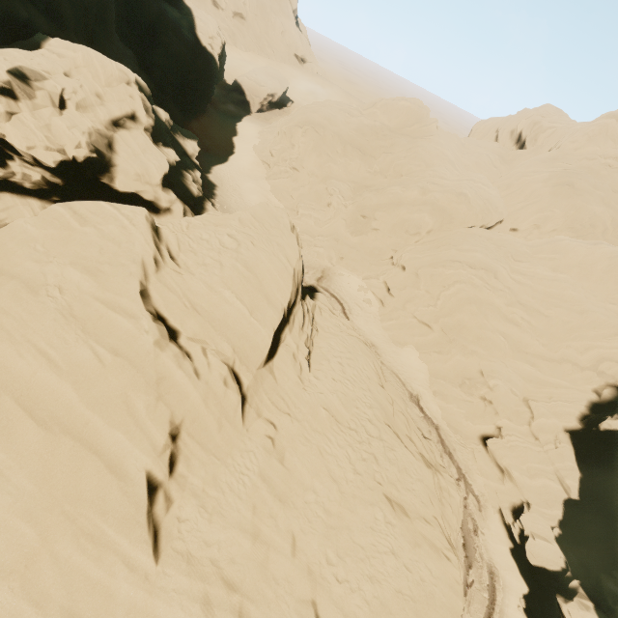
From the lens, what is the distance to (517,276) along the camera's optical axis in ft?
89.1

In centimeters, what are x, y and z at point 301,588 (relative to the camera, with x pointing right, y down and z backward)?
(-22, 839, -927)

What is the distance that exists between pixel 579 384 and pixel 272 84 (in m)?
63.9

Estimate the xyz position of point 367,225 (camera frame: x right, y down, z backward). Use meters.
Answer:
(6.62, -9.47, -35.03)

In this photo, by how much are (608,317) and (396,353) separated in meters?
16.5

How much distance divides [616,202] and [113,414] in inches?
1774

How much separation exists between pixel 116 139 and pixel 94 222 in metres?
16.2

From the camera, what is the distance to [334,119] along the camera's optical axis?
126 ft

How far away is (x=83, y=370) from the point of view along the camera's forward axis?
8.84 m

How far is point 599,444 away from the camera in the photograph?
63.1 ft

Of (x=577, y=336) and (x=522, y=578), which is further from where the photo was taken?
(x=577, y=336)

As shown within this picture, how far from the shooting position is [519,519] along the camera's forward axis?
2000 centimetres

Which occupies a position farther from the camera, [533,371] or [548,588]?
[533,371]

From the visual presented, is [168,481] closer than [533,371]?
Yes

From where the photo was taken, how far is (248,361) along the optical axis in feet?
40.9

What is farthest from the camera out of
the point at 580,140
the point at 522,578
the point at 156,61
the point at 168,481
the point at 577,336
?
the point at 156,61

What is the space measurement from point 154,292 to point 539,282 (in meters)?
30.0

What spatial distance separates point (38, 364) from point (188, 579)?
7088 millimetres

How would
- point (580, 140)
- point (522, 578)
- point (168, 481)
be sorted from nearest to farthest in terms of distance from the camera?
point (168, 481), point (522, 578), point (580, 140)

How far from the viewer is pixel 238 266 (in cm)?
1321

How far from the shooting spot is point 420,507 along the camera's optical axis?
13.9 m

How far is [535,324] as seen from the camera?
2577 cm

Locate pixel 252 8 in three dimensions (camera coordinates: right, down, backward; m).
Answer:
(-12.57, -66.92, -68.75)
